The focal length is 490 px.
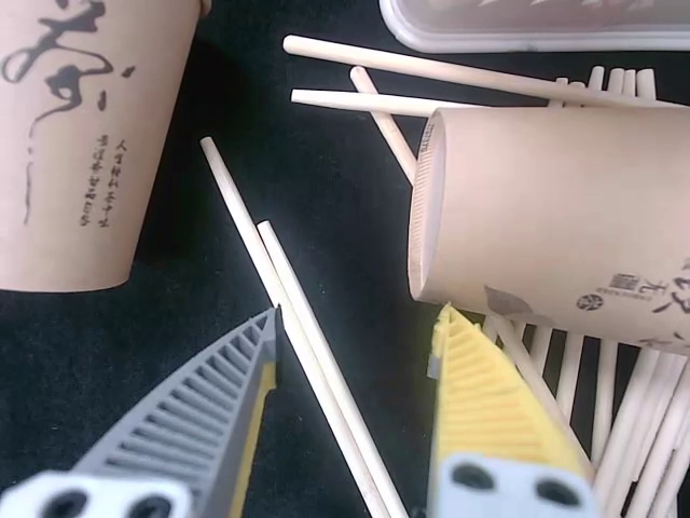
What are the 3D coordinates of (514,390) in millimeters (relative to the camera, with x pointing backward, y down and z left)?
(-106, 30, -39)

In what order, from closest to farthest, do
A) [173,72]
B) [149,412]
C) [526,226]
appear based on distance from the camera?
[149,412]
[526,226]
[173,72]

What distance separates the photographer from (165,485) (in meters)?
0.07

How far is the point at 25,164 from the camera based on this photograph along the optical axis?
124 mm

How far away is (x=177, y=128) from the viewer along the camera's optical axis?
178 mm

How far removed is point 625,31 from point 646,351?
0.353 ft

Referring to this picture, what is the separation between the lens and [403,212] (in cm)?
17.4

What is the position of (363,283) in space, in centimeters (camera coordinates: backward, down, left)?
(-17.4, 1.1, -1.1)

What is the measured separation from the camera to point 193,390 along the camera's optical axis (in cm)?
9.7

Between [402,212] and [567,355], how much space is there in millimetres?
75

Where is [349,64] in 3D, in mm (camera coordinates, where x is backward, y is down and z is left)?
(-177, -68, -6)

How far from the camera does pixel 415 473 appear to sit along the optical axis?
0.17m

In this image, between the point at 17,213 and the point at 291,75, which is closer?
the point at 17,213

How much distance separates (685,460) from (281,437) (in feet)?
0.45

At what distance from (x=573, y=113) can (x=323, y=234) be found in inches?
3.42

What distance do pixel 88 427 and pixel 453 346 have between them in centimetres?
13.2

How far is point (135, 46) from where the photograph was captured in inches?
5.09

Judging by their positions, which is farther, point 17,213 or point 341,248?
point 341,248

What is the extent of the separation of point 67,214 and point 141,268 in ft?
0.15

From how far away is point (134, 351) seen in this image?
0.17 metres

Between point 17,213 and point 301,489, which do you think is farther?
point 301,489

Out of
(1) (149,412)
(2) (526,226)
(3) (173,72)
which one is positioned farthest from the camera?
(3) (173,72)

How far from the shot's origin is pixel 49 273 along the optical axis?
0.441ft
